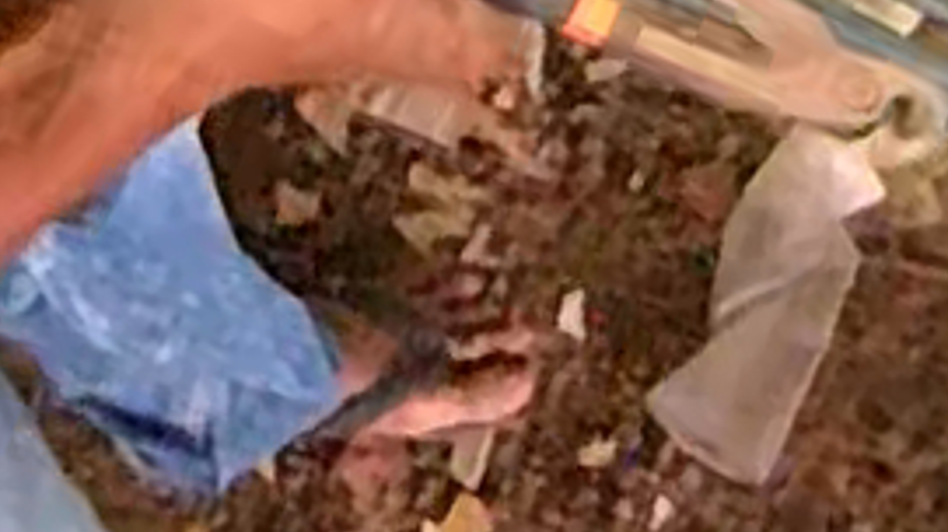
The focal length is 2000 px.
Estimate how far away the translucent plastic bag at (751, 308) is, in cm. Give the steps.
Edge pixels: (842, 140), (699, 464)
True span ~ 22.5 cm
Apparent span = sqrt((842 - 699)**2 + (464 - 140)**2) = 354 px
Depth = focal length * true span / apparent span = 2000 * 22.5 / 354 = 127.1 cm
